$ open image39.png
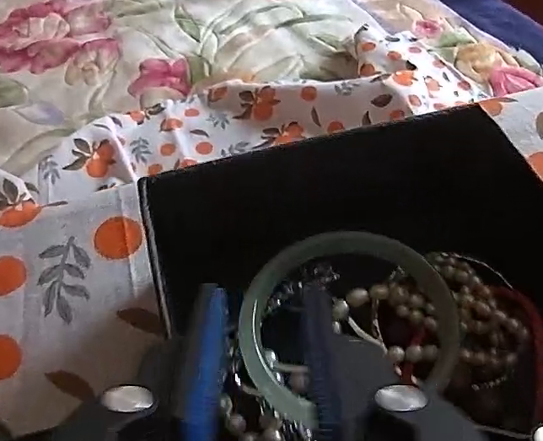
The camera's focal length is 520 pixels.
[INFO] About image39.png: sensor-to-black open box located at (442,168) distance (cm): 19
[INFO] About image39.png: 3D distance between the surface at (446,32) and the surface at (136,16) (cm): 55
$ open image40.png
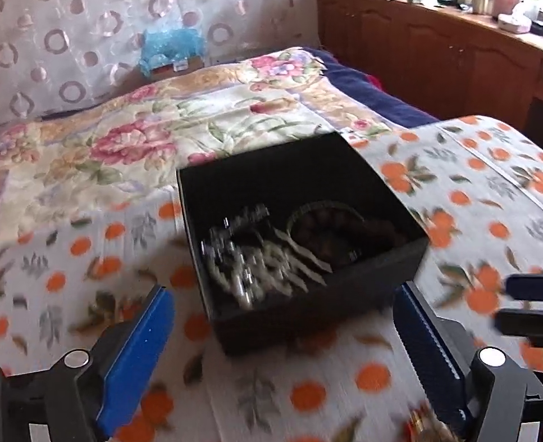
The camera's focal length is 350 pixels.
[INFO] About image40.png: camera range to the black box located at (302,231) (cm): 25
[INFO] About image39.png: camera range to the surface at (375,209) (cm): 19
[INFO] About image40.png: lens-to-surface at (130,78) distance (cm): 177
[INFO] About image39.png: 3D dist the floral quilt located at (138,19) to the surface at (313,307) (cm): 86
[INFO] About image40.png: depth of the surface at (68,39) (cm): 145
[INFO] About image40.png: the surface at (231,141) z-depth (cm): 91
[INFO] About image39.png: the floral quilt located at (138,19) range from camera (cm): 85
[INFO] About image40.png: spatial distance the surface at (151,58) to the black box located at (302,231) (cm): 186
